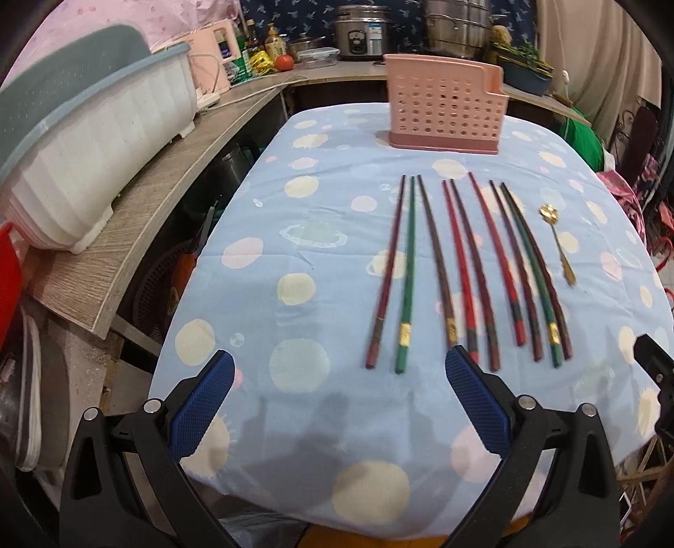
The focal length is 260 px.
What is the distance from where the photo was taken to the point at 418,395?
16.6cm

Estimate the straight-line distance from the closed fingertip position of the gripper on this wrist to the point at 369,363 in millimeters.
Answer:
67

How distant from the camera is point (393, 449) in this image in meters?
0.146

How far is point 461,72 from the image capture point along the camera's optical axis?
0.242m

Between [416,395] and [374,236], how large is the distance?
0.516 ft

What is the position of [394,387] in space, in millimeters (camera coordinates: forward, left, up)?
(173, -41, -83)

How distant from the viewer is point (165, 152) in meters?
0.347

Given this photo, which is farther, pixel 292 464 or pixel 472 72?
pixel 472 72

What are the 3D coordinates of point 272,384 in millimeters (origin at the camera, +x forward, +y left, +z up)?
(184, 51, -86)

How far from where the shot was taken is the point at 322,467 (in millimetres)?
143

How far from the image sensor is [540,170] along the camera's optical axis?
0.302 m

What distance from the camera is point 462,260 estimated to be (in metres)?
0.226

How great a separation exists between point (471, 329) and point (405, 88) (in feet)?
1.045

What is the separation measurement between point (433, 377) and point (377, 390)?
0.043 meters

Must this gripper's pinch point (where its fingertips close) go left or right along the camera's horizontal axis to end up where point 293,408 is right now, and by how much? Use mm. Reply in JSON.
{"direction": "left", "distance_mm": 33}

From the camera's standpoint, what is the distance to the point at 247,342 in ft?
0.679

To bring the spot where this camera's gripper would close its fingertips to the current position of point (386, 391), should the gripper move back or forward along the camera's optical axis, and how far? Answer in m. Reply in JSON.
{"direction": "forward", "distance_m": 0.041}

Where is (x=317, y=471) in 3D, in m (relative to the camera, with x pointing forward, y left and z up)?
(0.141, 0.014, -0.138)

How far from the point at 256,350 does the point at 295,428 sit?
0.239ft

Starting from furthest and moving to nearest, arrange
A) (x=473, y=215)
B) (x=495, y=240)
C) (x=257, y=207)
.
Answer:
(x=257, y=207), (x=473, y=215), (x=495, y=240)

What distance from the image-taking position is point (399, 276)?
8.97 inches

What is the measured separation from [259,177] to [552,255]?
403 millimetres

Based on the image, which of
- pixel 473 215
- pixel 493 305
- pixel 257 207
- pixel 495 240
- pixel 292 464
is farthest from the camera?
pixel 257 207

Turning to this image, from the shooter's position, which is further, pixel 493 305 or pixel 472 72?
pixel 472 72

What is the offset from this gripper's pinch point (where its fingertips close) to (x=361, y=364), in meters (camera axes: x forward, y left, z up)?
(0.056, -0.018, -0.034)

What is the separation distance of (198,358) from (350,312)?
0.145 m
